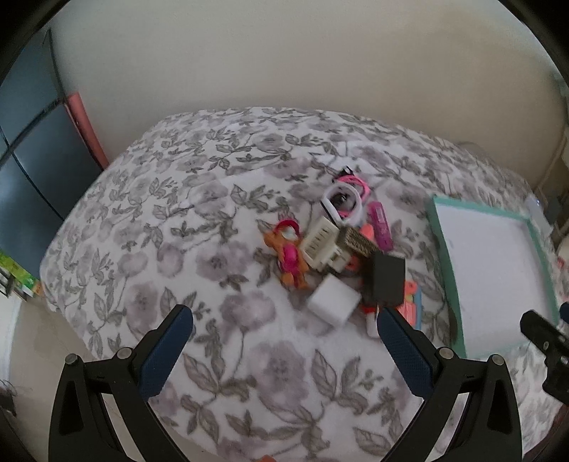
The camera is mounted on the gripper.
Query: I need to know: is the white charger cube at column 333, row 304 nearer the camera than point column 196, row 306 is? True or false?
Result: true
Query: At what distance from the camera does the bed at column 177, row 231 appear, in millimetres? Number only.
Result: 307
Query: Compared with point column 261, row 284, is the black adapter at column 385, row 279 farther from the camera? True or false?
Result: false
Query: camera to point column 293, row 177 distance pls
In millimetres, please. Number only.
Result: 345
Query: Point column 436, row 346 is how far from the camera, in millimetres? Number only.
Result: 183
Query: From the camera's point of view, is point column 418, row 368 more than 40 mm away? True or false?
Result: true
